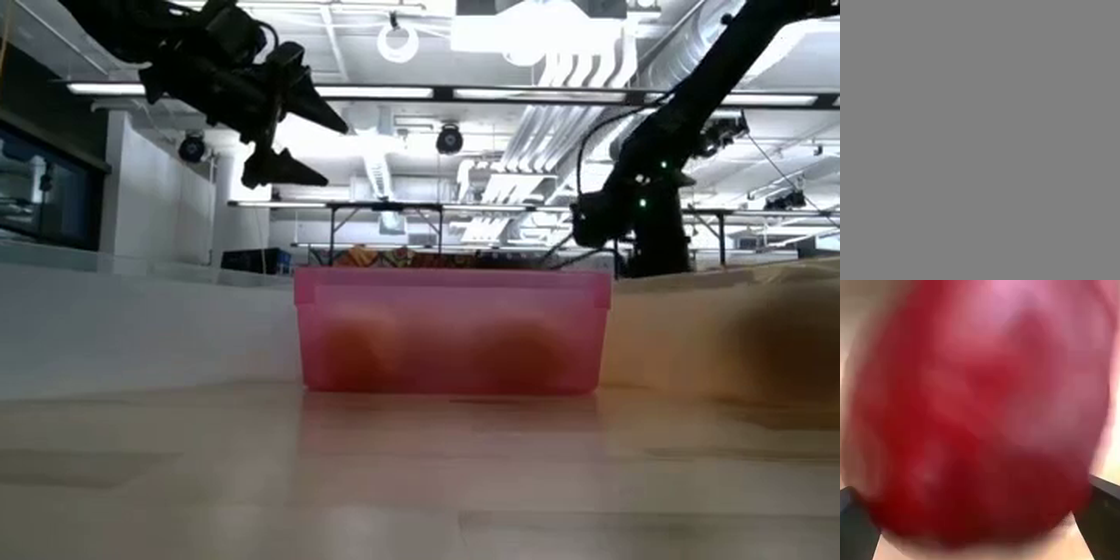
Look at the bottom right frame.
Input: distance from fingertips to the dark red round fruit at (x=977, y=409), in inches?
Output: 1.9 inches.
